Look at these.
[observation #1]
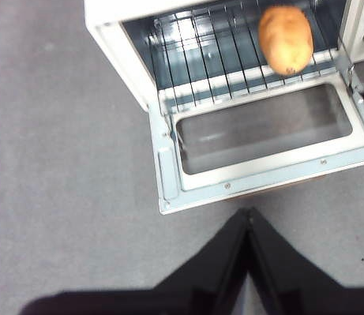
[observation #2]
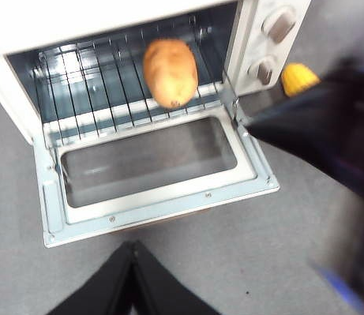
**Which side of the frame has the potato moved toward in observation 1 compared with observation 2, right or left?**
Right.

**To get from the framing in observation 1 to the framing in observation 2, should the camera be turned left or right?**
Right.

